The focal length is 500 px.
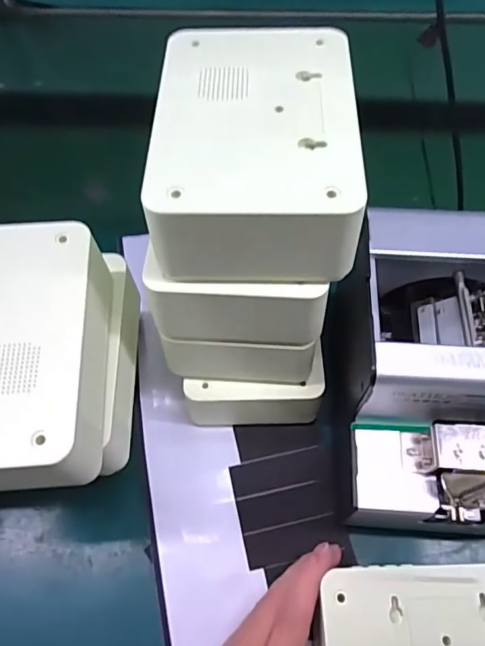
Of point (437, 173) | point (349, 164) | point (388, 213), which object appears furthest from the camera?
point (437, 173)

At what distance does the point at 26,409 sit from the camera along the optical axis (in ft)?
0.781

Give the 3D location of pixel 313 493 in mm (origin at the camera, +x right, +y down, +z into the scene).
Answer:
(53, 128, 371)

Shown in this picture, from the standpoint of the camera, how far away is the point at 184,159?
0.773 feet

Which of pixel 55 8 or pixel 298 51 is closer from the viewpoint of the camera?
pixel 298 51

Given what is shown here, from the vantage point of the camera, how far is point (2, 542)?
1.189 feet

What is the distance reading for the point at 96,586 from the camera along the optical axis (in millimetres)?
351

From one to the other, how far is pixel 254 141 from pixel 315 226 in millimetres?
55

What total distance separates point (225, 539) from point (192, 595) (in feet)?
0.136

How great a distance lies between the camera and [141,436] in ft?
1.287

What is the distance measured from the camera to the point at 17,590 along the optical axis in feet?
1.142

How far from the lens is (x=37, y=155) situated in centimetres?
59.6

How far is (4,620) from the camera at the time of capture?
344 mm

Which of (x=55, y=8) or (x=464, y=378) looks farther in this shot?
(x=55, y=8)

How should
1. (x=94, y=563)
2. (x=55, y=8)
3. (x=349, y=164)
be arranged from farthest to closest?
(x=55, y=8)
(x=94, y=563)
(x=349, y=164)

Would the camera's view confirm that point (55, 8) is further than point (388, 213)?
Yes

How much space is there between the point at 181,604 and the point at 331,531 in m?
0.116

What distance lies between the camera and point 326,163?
0.765ft

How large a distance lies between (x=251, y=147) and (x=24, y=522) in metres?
0.315

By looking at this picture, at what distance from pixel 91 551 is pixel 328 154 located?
0.314 metres

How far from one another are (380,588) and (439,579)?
3.7 cm

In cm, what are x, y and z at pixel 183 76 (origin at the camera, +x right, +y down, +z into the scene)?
(-3.2, -13.3, 26.7)

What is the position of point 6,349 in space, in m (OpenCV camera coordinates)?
(-0.119, 0.013, 0.250)
